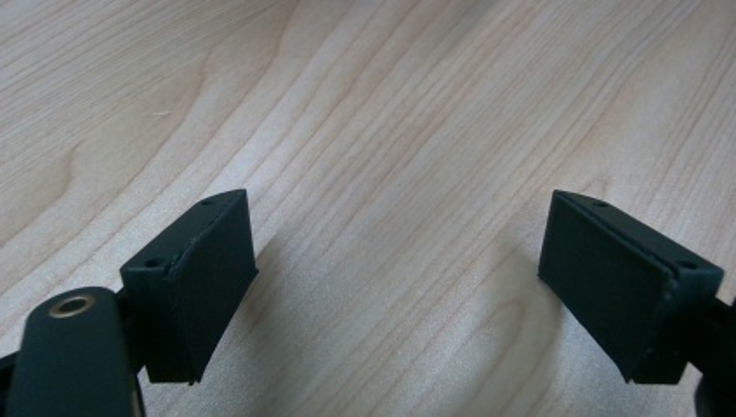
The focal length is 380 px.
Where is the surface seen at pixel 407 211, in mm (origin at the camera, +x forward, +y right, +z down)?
(112, 12, 1)

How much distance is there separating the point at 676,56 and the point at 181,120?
181 millimetres

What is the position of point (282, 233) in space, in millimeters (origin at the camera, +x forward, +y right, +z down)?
(108, -24, 7)

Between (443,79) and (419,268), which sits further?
(443,79)

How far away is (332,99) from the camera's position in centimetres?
13.0

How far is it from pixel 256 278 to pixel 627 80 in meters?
0.14

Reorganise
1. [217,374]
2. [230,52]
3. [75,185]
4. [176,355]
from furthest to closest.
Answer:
[230,52] → [75,185] → [217,374] → [176,355]

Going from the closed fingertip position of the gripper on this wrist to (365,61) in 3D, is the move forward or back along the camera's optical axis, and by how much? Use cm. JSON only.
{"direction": "forward", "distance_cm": 2.5}

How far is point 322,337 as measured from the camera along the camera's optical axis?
0.10 meters

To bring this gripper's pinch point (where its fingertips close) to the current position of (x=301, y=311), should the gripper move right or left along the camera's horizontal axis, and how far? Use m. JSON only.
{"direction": "left", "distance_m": 0.028}

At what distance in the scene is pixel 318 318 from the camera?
98mm

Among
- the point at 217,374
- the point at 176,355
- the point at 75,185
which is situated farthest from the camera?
the point at 75,185

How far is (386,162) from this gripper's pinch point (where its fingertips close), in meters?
0.02

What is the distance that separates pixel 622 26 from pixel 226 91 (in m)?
0.15

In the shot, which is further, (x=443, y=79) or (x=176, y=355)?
(x=443, y=79)

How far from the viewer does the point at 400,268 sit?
10.4 centimetres

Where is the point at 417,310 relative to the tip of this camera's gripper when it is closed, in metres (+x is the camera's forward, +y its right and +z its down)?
(-0.013, 0.003, 0.020)

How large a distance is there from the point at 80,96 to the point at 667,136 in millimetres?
200

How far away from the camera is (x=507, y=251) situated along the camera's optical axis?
0.350 ft

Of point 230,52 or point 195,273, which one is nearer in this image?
point 195,273

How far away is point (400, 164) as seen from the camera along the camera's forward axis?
0.389 ft

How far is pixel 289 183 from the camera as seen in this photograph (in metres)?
0.12

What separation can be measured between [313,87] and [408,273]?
7.3 centimetres

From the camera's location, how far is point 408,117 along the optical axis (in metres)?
0.13

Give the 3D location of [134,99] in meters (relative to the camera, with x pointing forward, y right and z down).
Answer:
(0.129, -0.080, -0.037)

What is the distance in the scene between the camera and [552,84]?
0.439 feet

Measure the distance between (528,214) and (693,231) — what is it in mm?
48
